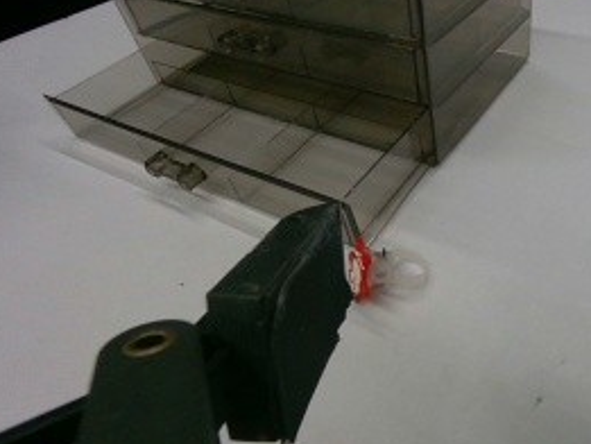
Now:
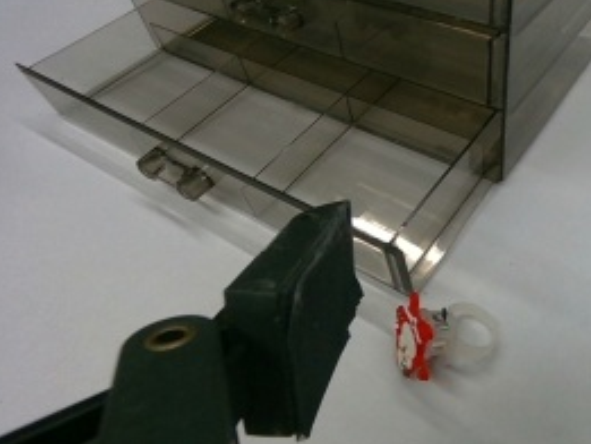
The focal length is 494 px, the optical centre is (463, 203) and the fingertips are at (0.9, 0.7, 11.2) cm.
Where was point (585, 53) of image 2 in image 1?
[509, 66]
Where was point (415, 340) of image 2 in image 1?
[360, 269]
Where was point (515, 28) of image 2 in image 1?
[428, 42]
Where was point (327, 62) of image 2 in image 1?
[298, 84]
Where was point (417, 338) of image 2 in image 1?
[361, 266]
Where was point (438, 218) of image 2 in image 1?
[385, 193]
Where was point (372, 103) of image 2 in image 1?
[333, 110]
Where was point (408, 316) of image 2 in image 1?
[355, 253]
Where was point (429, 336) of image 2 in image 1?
[369, 263]
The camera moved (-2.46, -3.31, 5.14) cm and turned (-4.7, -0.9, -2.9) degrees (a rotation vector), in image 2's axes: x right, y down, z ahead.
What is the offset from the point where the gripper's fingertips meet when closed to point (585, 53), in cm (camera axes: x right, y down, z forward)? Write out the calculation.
In image 1: (509, 66)
Lens distortion: small
With the camera's turn undone = (509, 66) rotated by (4.7, 0.9, 2.9) degrees = (526, 24)
Parallax in x = 526 - 585 = -59 px
Pixels from centre = 526 - 463 = 63 px
Depth = (focal length * move right - pixels from centre * move ahead) / parallax = (494 * (-2.46) - 63 * 5.14) / (-59) = (-1215.24 - 323.82) / (-59) = -1539.06 / (-59) = 26.1 cm
Right of the camera = (x - centre x) * depth / focal length = (585 - 463) * 26.1 / 494 = 6.4 cm
Down from the camera = (y - centre y) * depth / focal length = (53 - 203) * 26.1 / 494 = -7.9 cm
Offset = (right, down, depth) - fingertips = (6.4, -7.9, 26.1) - (0.9, 0.7, 11.2) = (5.5, -8.6, 14.9) cm
Between the fingers? no
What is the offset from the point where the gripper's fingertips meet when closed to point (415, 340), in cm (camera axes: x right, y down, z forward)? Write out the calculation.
In image 1: (360, 269)
Lens distortion: small
With the camera's turn undone = (360, 269) rotated by (4.7, 0.9, 2.9) degrees = (367, 223)
Parallax in y = 223 - 340 = -117 px
Pixels from centre = 223 - 203 = 20 px
Depth = (focal length * move down - pixels from centre * move ahead) / parallax = (494 * (-3.31) - 20 * 5.14) / (-117) = (-1635.14 - 102.8) / (-117) = -1737.94 / (-117) = 14.9 cm
Right of the camera = (x - centre x) * depth / focal length = (415 - 463) * 14.9 / 494 = -1.4 cm
Down from the camera = (y - centre y) * depth / focal length = (340 - 203) * 14.9 / 494 = 4.1 cm
Offset = (right, down, depth) - fingertips = (-1.4, 4.1, 14.9) - (0.9, 0.7, 11.2) = (-2.3, 3.4, 3.7) cm
Between the fingers? no
